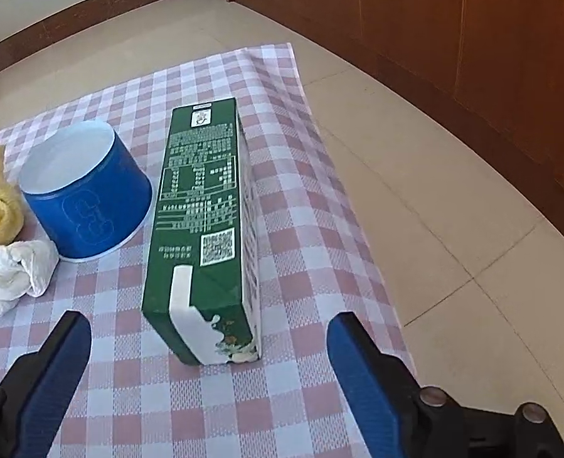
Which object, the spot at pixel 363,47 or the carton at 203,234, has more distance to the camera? spot at pixel 363,47
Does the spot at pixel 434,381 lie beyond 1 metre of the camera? No.
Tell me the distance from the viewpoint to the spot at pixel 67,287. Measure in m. 0.200
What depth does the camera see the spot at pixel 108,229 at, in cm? 20.8
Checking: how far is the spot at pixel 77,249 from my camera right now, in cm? 20.6
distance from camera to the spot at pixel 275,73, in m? 0.355
